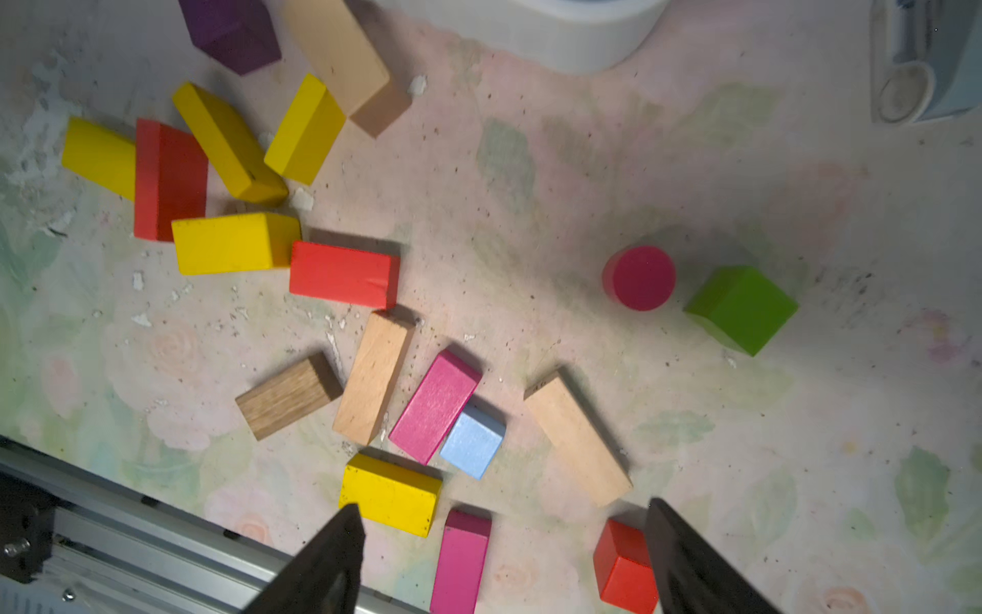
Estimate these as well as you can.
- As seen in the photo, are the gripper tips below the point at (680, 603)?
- No.
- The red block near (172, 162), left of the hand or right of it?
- Left.
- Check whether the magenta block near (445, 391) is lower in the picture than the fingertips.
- No.
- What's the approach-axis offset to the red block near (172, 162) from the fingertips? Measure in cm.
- 14.5 cm.
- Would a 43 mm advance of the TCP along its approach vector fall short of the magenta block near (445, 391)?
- Yes.
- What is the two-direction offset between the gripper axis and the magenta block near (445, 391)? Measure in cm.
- Left 3.1 cm / down 3.7 cm.
